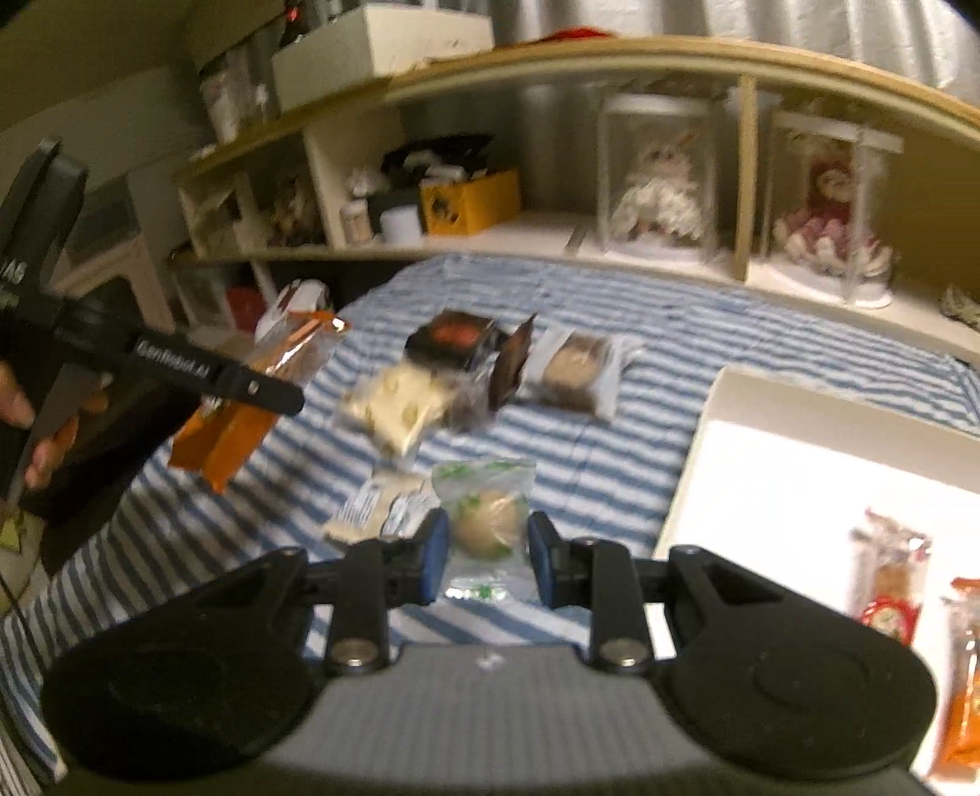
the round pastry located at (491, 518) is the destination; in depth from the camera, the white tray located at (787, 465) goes closer
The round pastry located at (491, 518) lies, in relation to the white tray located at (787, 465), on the left side of it in the image.
